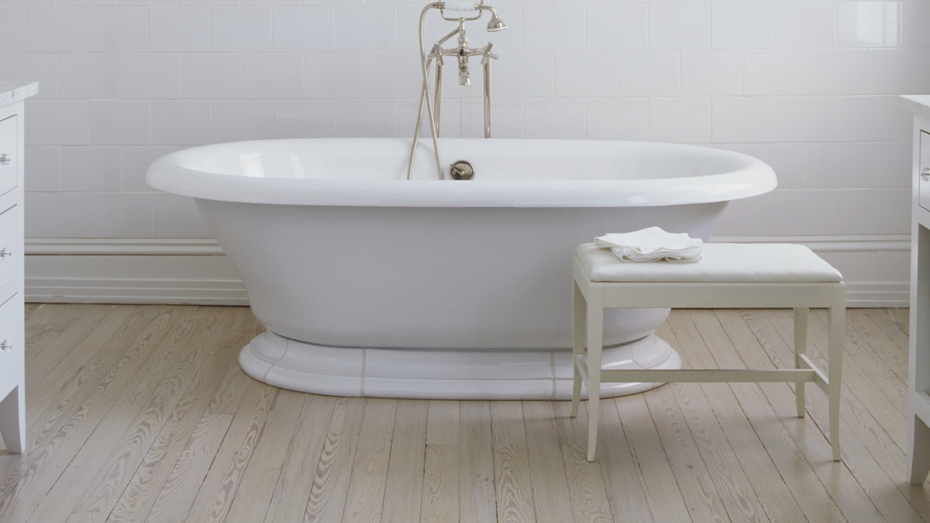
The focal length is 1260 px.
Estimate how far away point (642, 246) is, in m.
3.123
